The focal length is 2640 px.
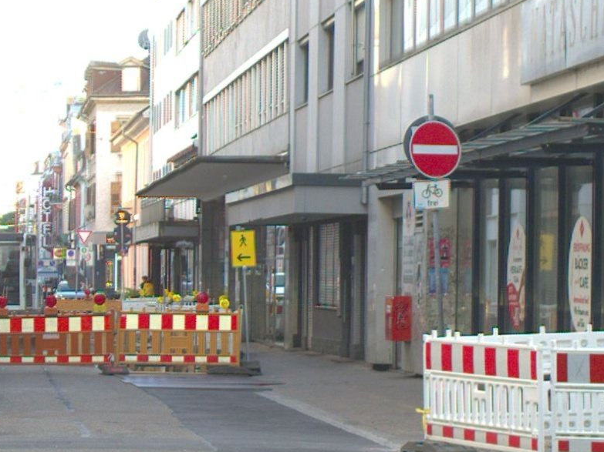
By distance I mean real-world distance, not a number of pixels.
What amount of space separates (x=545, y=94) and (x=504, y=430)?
1011cm

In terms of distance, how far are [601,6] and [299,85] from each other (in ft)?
108

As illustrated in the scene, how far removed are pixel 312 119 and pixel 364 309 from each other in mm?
10625

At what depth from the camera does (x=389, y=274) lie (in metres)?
46.1

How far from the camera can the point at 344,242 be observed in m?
54.1

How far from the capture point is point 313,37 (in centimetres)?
5858

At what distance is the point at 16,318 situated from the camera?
44496 millimetres

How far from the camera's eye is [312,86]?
60.4m

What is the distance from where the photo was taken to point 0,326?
45.1m

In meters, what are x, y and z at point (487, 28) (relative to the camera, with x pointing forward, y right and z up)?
(37.38, 2.59, 2.76)

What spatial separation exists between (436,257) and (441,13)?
13.6 feet

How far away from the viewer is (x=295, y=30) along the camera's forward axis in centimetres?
6409

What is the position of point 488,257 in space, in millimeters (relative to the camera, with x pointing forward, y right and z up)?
(40136, 2809, -476)

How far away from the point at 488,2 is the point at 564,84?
6354 mm

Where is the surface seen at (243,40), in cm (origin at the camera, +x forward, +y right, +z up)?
(7752, -171, 540)

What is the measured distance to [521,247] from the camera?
36.4 meters

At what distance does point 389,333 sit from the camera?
46751 mm
